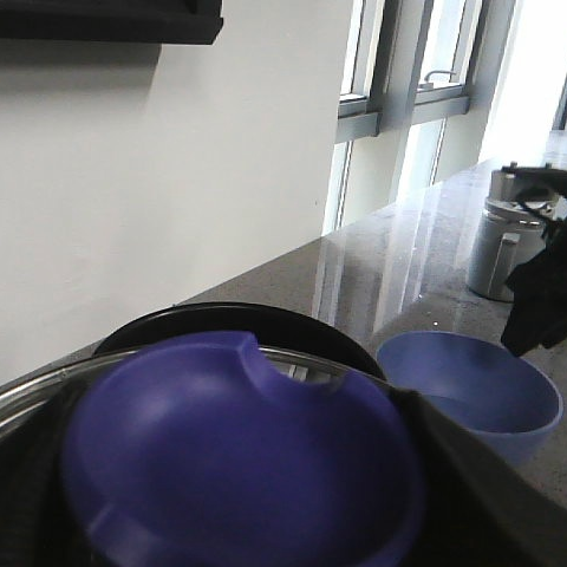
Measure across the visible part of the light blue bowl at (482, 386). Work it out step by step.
Actual size: about 14.7 cm
Edges: (401, 334), (550, 432)
Size in pixels = sqrt((550 - 401)^2 + (432 - 334)^2) = 178 px
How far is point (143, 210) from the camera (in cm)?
59.6
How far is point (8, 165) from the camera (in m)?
0.459
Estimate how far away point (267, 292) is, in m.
0.736
